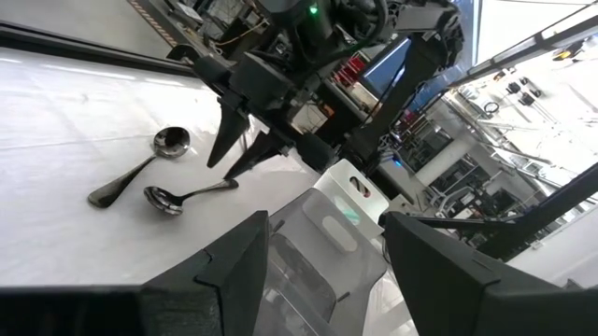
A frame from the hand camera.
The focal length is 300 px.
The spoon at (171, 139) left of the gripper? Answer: yes
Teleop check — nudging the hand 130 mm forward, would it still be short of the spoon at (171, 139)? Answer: yes
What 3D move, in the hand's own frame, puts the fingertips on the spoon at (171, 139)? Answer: left by 171 mm, down by 35 mm, forward by 265 mm
